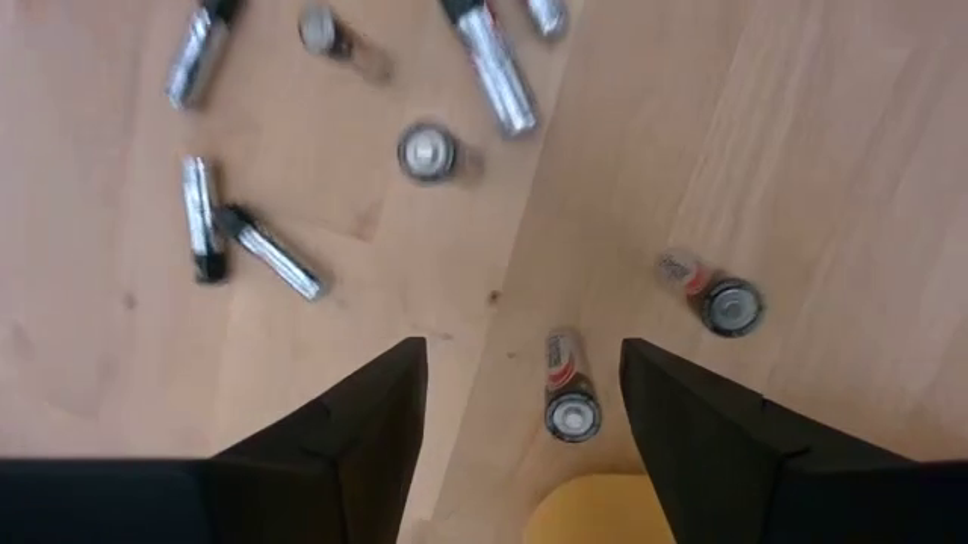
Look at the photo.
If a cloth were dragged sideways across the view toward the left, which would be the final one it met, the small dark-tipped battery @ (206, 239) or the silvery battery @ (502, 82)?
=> the small dark-tipped battery
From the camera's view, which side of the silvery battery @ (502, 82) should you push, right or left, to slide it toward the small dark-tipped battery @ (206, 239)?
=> right
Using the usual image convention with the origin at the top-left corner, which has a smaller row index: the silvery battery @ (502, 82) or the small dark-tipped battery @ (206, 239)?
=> the silvery battery
